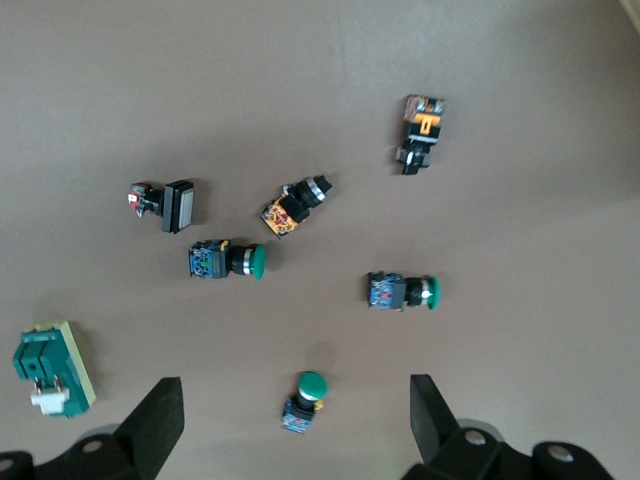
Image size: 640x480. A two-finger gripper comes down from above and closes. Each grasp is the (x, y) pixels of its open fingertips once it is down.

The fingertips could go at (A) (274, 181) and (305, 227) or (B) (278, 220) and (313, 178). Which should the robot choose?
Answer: A

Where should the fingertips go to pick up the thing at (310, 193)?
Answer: [[277, 178], [313, 220]]

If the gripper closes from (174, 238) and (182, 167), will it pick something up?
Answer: Yes

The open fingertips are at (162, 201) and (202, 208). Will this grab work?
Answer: Yes

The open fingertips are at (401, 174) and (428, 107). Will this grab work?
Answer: No

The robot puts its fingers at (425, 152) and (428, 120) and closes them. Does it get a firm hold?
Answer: No

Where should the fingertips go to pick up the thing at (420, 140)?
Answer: [[391, 133], [440, 139]]

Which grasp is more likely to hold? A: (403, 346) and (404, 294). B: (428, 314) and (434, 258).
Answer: B

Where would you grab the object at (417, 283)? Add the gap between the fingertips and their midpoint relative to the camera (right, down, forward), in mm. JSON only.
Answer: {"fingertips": [[389, 316], [401, 256]], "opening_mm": 79, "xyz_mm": [85, 53, 453]}

